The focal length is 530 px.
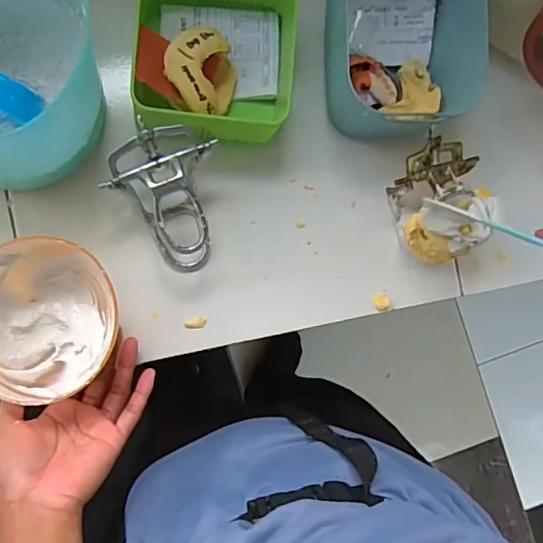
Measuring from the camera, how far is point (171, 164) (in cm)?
42.0

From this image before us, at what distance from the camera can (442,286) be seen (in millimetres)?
534

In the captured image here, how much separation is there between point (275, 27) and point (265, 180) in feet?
0.447

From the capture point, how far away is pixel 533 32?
472 mm

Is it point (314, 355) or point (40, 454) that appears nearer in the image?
point (40, 454)

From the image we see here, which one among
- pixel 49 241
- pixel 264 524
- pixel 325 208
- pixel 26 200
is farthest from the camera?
pixel 325 208

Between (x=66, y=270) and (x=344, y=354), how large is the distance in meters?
1.024

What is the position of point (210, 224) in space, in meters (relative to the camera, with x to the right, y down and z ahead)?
(-0.057, -0.043, 0.484)

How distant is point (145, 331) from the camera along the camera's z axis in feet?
1.523

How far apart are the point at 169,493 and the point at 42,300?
206mm

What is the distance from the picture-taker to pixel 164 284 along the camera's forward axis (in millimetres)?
473

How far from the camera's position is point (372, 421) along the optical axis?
74.4cm

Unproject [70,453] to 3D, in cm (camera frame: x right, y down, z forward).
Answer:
(-15.0, 13.7, 37.9)

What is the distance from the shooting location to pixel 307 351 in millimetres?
1338

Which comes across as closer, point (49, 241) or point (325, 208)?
point (49, 241)

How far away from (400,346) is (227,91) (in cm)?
103.9

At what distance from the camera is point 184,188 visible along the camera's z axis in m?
0.417

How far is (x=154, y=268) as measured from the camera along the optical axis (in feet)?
1.557

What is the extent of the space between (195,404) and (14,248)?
0.946 metres

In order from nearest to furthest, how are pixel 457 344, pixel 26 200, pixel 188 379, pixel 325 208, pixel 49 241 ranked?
pixel 49 241 → pixel 26 200 → pixel 325 208 → pixel 188 379 → pixel 457 344

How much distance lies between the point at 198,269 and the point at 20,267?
0.153m

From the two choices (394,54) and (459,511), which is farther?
(394,54)

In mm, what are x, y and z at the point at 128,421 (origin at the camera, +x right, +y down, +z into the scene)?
(-118, 124, 421)
